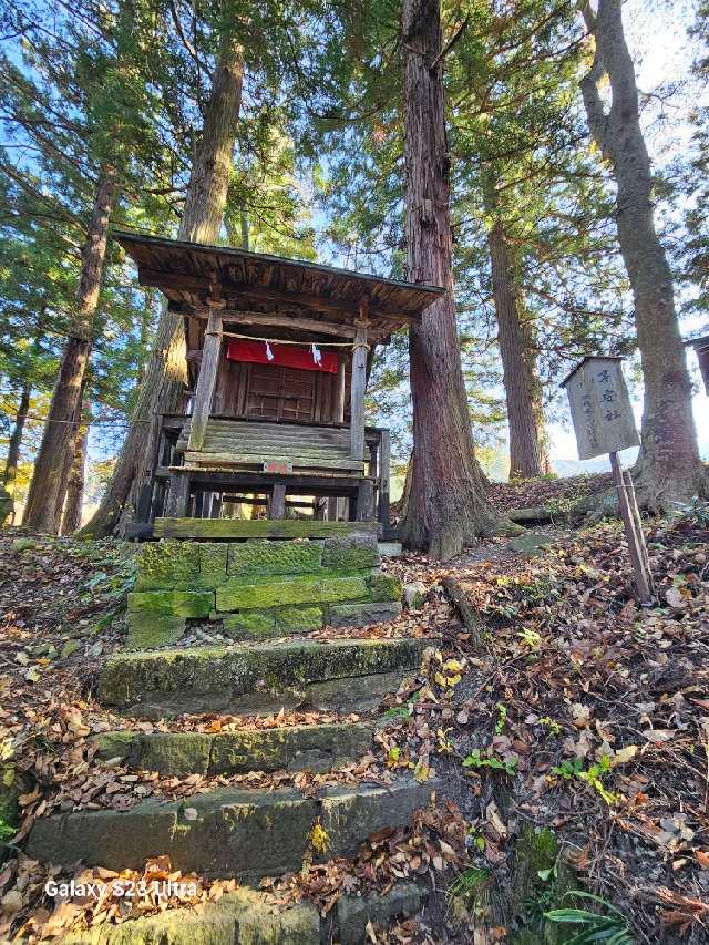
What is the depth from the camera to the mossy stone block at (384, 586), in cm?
439.5
